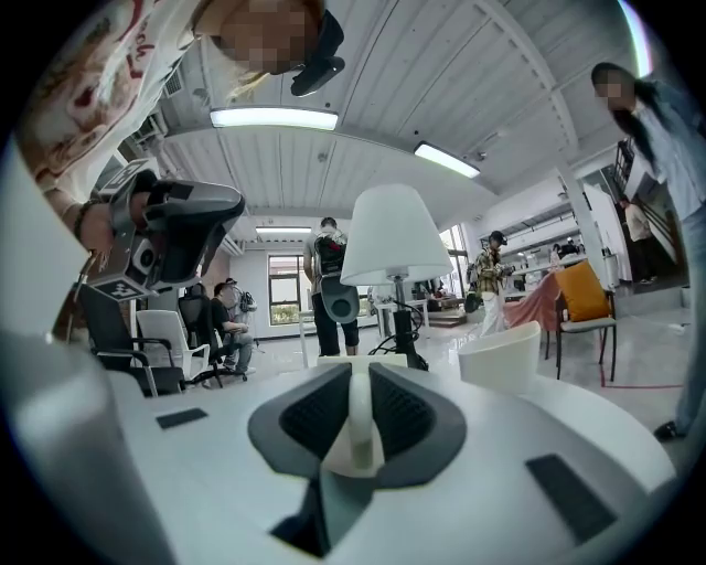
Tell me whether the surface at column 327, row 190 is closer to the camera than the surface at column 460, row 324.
yep
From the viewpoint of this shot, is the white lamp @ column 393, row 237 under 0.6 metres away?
yep
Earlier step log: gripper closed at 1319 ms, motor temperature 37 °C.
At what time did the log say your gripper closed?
The log said my gripper closed at 1319 ms.
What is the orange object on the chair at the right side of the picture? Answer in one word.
Cushion
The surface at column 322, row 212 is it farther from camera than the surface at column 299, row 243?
nope
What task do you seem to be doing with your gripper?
I seem to be gripping a pale object at a white table.
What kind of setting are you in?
A bright indoor workspace
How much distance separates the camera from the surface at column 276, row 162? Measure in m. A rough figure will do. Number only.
2.0
